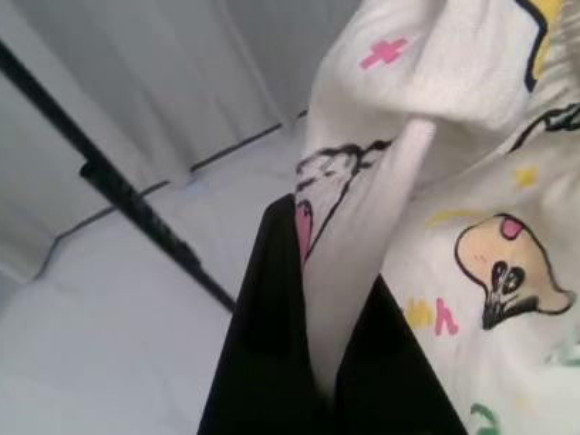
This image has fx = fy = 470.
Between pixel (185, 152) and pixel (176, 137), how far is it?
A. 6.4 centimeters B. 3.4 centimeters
A

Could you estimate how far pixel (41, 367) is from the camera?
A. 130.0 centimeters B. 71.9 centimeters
A

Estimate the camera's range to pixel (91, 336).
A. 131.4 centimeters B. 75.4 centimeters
A

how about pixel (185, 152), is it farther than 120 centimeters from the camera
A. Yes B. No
A

